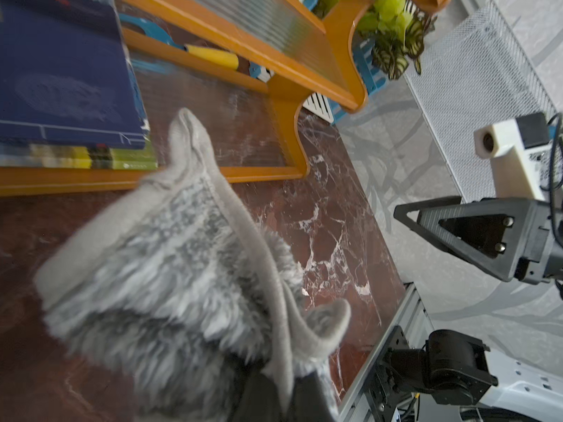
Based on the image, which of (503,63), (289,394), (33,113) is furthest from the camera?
(503,63)

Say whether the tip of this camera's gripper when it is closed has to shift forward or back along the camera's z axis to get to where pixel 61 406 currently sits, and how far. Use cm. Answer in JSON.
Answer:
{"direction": "forward", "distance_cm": 6.7}

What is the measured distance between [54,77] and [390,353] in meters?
0.58

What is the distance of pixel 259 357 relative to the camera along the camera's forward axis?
0.238ft

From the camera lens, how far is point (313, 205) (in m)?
0.47

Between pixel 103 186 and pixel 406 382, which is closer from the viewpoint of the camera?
pixel 103 186

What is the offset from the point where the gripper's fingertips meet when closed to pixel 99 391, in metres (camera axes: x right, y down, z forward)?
(-0.136, 0.076, 0.082)

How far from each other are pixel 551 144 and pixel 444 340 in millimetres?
302

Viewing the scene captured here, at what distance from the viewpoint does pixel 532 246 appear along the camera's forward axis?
199mm

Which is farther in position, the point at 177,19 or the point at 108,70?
the point at 108,70

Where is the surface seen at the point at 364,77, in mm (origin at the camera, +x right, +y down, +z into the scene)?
(216, -325, 612)

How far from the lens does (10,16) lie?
174 millimetres

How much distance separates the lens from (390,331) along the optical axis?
501 millimetres

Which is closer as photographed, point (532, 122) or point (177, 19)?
point (177, 19)

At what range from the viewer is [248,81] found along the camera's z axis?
0.42m

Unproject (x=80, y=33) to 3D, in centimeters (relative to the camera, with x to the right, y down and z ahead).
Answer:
(-17.3, -14.3, 20.4)

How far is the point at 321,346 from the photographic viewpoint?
0.07m

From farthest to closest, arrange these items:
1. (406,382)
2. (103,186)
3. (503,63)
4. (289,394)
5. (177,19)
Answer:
(503,63) > (406,382) > (103,186) > (177,19) > (289,394)

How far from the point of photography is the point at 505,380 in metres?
0.33

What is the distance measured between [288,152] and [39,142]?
1.116 ft

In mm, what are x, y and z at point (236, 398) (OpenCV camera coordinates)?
(-13, 53, 72)

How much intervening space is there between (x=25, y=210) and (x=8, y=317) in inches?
2.83

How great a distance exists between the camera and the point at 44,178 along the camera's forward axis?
17.7 cm

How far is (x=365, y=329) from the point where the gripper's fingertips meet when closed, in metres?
0.42

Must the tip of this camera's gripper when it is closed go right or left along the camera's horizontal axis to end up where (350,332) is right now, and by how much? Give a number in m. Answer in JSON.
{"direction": "right", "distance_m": 0.119}

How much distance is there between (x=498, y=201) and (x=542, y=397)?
0.32m

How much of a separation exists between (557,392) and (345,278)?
0.31 m
